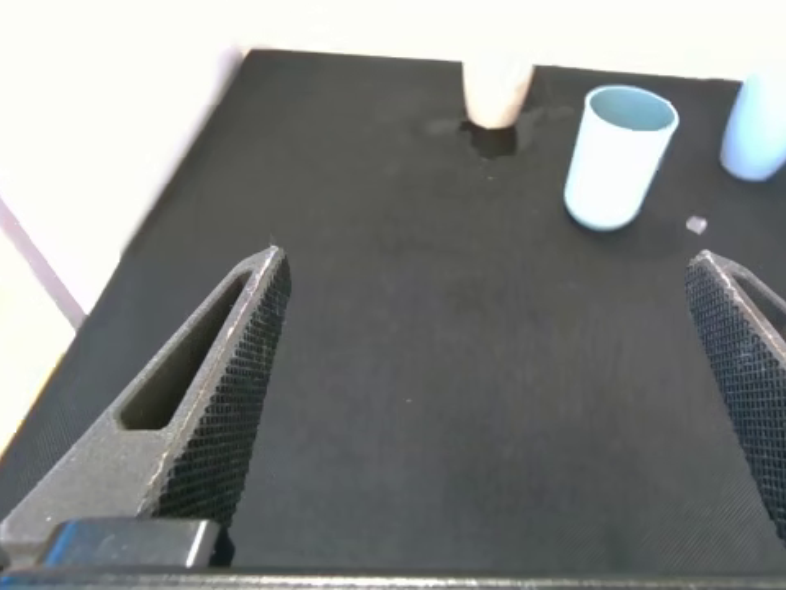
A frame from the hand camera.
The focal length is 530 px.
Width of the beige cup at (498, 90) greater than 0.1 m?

no

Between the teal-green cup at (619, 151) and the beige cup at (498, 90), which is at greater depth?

the beige cup

